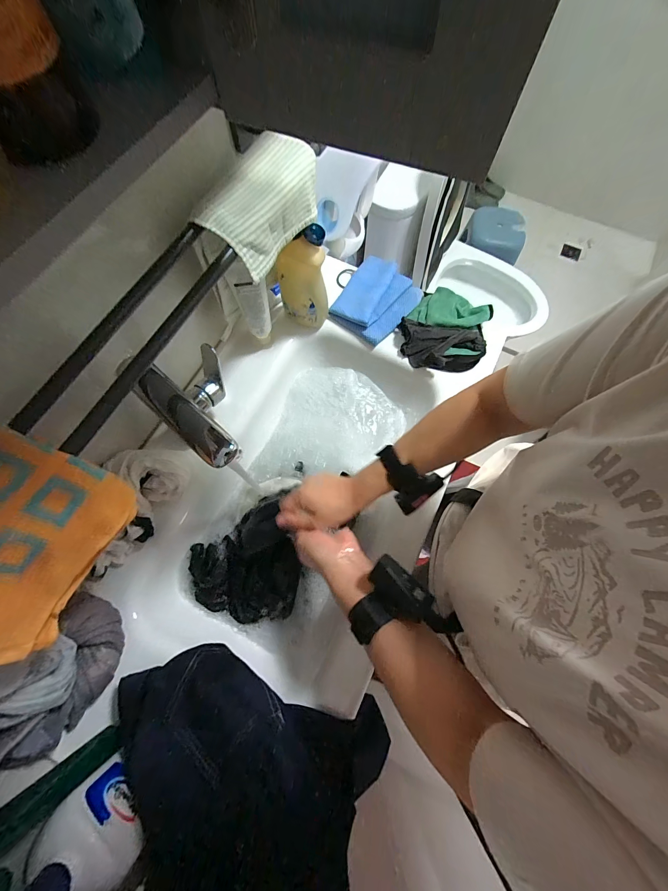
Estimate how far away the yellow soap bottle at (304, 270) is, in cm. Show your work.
Endpoints: (310, 224), (314, 329)
Physical span ~ 17.8 cm
Apparent span = sqrt((314 - 310)**2 + (329 - 224)**2) = 105 px
Focal length ~ 320 px
Distance from the camera = focal length * physical span / apparent span = 320 * 17.8 / 105 = 54.2 cm
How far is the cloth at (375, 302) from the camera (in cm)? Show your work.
Endpoints: (395, 264), (346, 329)
Physical span ~ 16.0 cm
Apparent span = sqrt((395 - 346)**2 + (329 - 264)**2) = 81 px
Distance from the camera = focal length * physical span / apparent span = 320 * 16.0 / 81 = 63.2 cm
